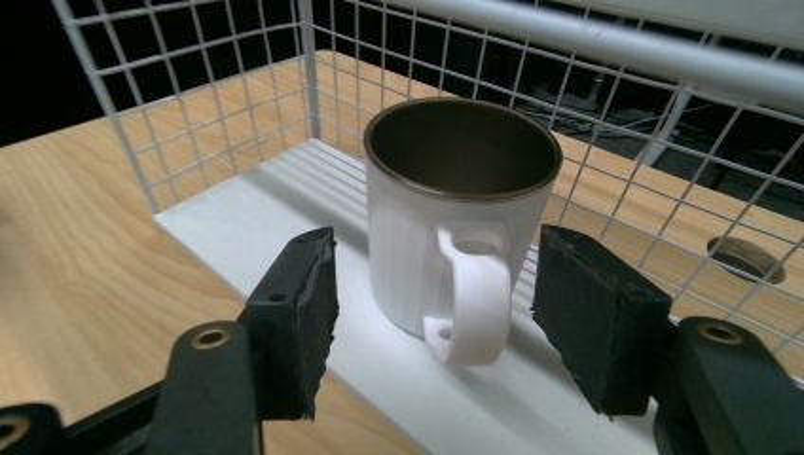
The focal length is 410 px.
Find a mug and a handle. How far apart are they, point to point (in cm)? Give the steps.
Mug: at (465, 160), depth ≈ 23.5 cm
Handle: at (467, 338), depth ≈ 14.6 cm
Difference across the image ≈ 7.9 cm
Depth difference = 23.5 - 14.6 = 8.9 cm
Distance = sqrt(difference across the image^2 + depth difference^2) = sqrt(7.9^2 + 8.9^2) = 11.9 cm
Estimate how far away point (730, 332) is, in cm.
6.2
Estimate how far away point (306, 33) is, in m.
0.32
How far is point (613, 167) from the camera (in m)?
0.40
